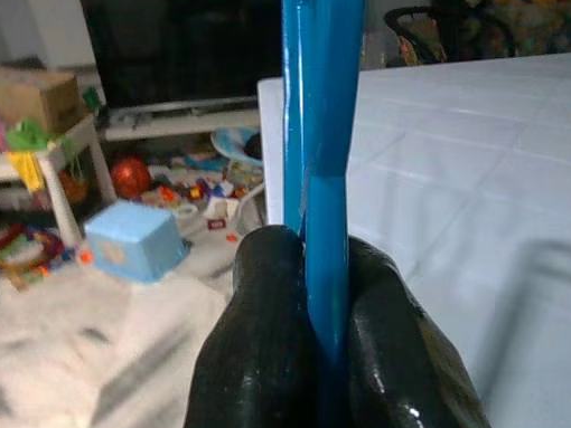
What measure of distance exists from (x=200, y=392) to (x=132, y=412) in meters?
1.16

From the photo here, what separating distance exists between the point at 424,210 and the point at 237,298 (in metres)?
0.32

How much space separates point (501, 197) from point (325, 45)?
35.1cm

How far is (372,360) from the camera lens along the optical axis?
0.06m

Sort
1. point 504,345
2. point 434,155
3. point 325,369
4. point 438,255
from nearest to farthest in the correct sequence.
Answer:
point 325,369 → point 504,345 → point 438,255 → point 434,155

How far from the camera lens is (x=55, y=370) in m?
1.20

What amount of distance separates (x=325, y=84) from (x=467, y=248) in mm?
270

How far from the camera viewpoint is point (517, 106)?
1.964ft

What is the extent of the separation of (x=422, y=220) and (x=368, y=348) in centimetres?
30.0

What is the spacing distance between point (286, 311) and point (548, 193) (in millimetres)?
378

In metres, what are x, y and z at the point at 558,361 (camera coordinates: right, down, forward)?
(0.130, 0.070, 0.215)

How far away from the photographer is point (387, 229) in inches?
13.35

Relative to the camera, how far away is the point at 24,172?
5.159 feet

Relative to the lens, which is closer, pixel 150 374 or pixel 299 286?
pixel 299 286

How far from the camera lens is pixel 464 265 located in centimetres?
29.1

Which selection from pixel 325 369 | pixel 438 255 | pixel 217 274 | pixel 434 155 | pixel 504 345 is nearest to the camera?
pixel 325 369

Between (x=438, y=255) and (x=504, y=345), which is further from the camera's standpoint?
(x=438, y=255)

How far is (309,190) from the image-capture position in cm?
7.4

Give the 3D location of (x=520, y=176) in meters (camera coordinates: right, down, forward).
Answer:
(0.210, -0.034, 0.409)

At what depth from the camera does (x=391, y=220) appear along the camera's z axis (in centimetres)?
35.0

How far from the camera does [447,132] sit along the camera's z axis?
1.728 ft

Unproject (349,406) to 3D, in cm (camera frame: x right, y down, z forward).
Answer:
(0.9, 2.7, 6.3)

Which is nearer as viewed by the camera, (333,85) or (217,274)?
(333,85)
